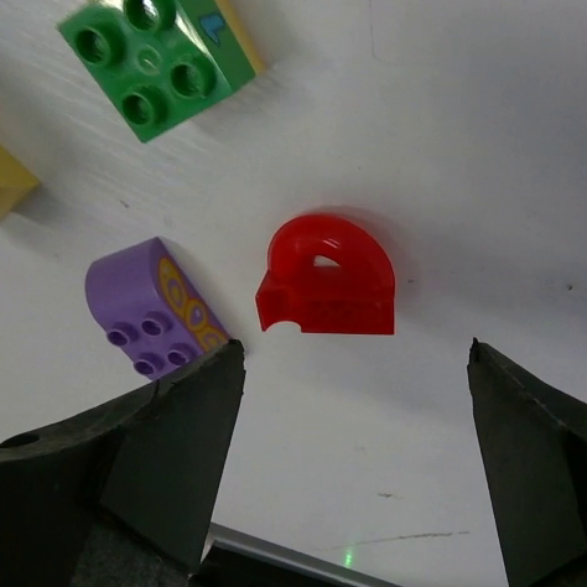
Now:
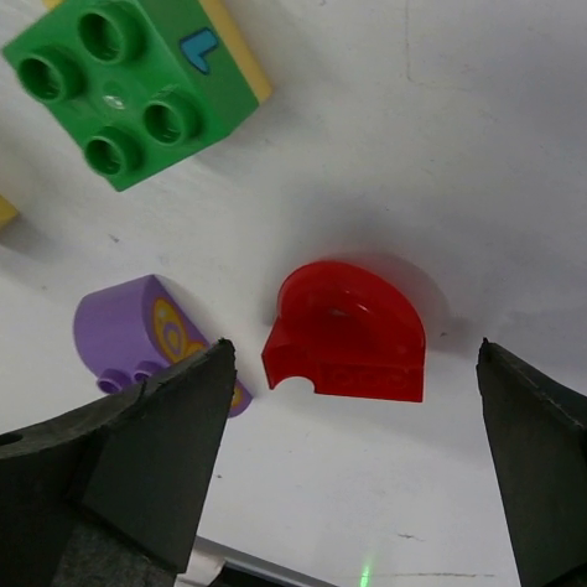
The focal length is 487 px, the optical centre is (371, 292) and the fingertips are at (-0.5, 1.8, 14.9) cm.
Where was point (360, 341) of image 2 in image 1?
[340, 280]
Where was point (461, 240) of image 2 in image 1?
[421, 193]
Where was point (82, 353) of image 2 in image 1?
[93, 310]
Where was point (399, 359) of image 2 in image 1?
[373, 295]
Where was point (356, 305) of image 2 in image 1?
[336, 249]
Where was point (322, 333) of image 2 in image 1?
[308, 276]
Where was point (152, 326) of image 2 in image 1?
[158, 280]
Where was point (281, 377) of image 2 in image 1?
[272, 321]
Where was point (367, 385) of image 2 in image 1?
[346, 321]
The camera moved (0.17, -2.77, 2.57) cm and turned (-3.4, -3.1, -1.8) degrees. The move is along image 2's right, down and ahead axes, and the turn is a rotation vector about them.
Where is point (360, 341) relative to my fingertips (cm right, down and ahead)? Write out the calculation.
Match in image 1: (340, 280)
Lens distortion: small
Corrected for the turn = (340, 280) rotated by (3.4, 3.1, 1.8) degrees = (367, 250)
Parallax in y = 250 - 341 = -91 px
Pixels from centre = 250 - 292 = -42 px
Depth = (focal length * move down - pixels from centre * move ahead) / parallax = (487 * (-2.77) - (-42) * 2.57) / (-91) = (-1348.99 - (-107.94)) / (-91) = -1241.05 / (-91) = 13.6 cm
Right of the camera = (x - centre x) * depth / focal length = (360 - 371) * 13.6 / 487 = -0.3 cm
Down from the camera = (y - centre y) * depth / focal length = (341 - 292) * 13.6 / 487 = 1.4 cm
From the fingertips = (right, down, depth) - fingertips = (-0.3, 1.4, 13.6) - (-0.5, 1.8, 14.9) = (0.2, -0.4, -1.3) cm
Between the fingers? maybe
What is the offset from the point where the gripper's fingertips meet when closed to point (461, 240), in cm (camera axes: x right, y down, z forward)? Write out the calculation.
Match in image 1: (421, 193)
Lens distortion: small
Corrected for the turn = (421, 193) rotated by (3.4, 3.1, 1.8) degrees = (452, 164)
Parallax in y = 164 - 240 = -76 px
Pixels from centre = 164 - 292 = -128 px
Depth = (focal length * move down - pixels from centre * move ahead) / parallax = (487 * (-2.77) - (-128) * 2.57) / (-76) = (-1348.99 - (-328.96)) / (-76) = -1020.03 / (-76) = 13.4 cm
Right of the camera = (x - centre x) * depth / focal length = (461 - 371) * 13.4 / 487 = 2.5 cm
Down from the camera = (y - centre y) * depth / focal length = (240 - 292) * 13.4 / 487 = -1.4 cm
From the fingertips = (right, down, depth) - fingertips = (2.5, -1.4, 13.4) - (-0.5, 1.8, 14.9) = (3.0, -3.2, -1.5) cm
Between the fingers? no
